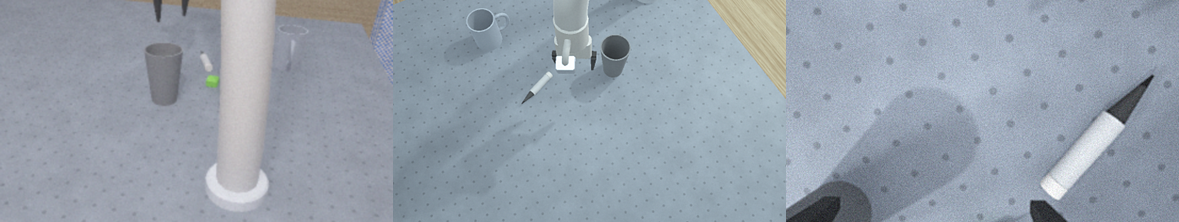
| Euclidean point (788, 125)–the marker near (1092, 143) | 23 cm. |
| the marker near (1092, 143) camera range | 24 cm. |
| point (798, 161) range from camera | 25 cm. |
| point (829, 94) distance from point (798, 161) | 6 cm. |
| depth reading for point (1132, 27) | 24 cm. |
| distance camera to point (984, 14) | 23 cm. |
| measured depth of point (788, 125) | 24 cm. |
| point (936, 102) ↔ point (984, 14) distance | 7 cm. |
